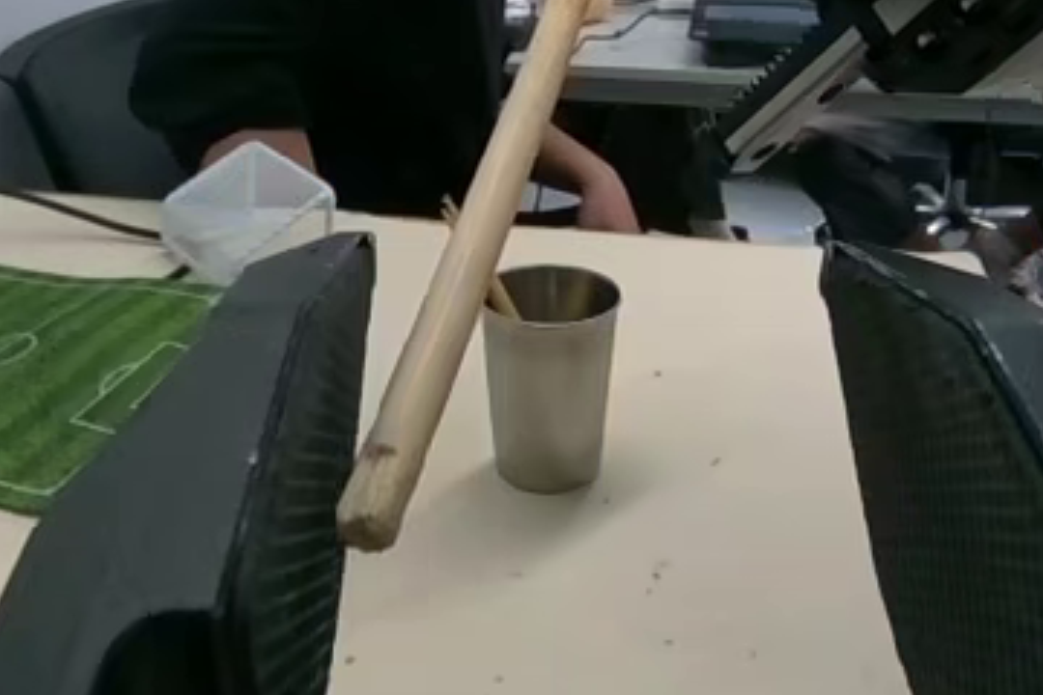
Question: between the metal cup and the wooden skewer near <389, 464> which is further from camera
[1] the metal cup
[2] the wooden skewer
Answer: 1

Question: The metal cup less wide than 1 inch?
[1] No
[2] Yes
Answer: 1

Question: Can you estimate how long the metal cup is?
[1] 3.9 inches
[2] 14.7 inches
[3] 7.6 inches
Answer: 1

